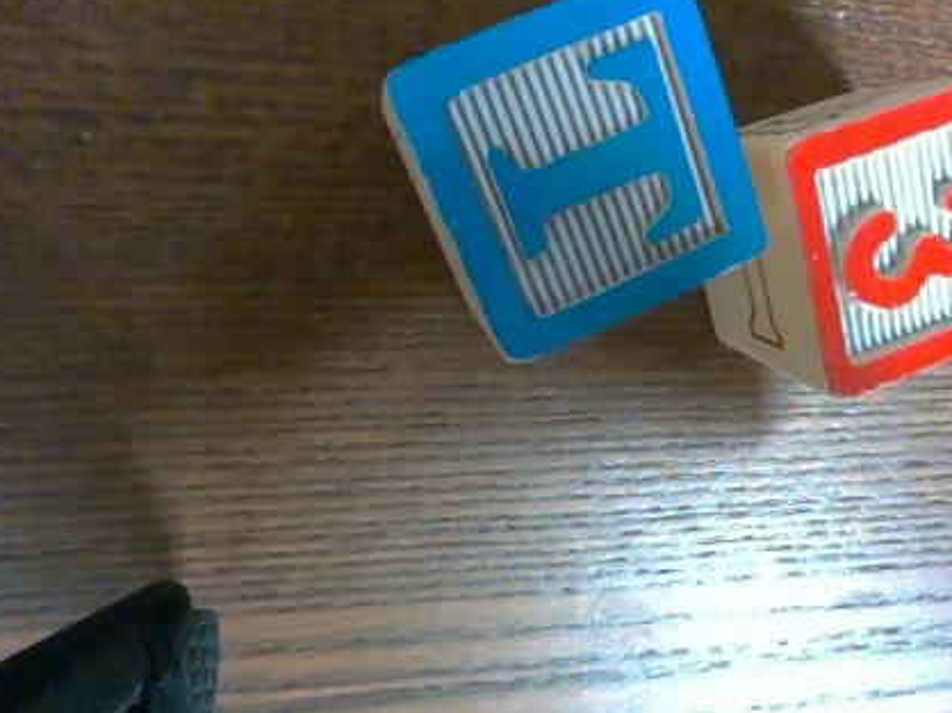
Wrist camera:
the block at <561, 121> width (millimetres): 31
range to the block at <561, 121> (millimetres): 69
